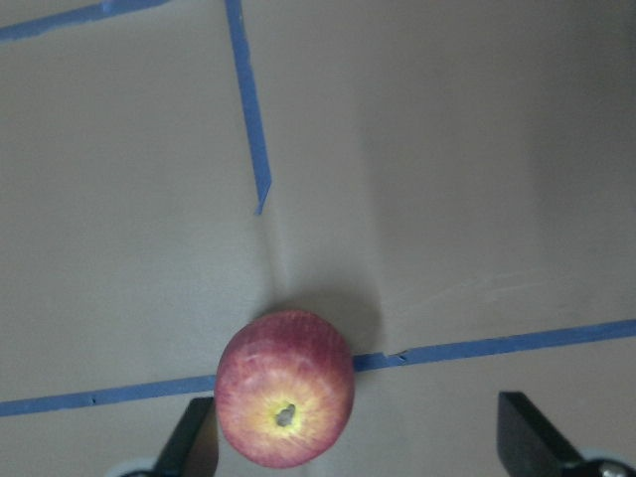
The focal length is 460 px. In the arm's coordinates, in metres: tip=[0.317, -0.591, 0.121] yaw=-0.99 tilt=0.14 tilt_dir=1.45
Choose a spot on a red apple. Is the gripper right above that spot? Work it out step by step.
Red apple: at (283, 388)
Going straight down, the gripper lands at: (361, 329)
Error right in the image ≈ -0.036 m
Error up in the image ≈ -0.017 m
Image right, in the arm's axes = (cos(yaw), sin(yaw)) = (cos(-0.99), sin(-0.99)) = (0.549, -0.836)
Image up, in the arm's axes = (-sin(yaw), cos(yaw)) = (0.836, 0.549)
Move = error right × image right + error up × image up = -0.036 × (0.549, -0.836) + (-0.017) × (0.836, 0.549) = (-0.034, 0.021) m
Goal = tip + move = (0.317, -0.591) + (-0.034, 0.021) = (0.283, -0.570) m
Length of the move = √((-0.034)² + 0.021²) = 0.040 m
Lined up (within 0.02 m)? 0.040 ≥ 0.02, so no
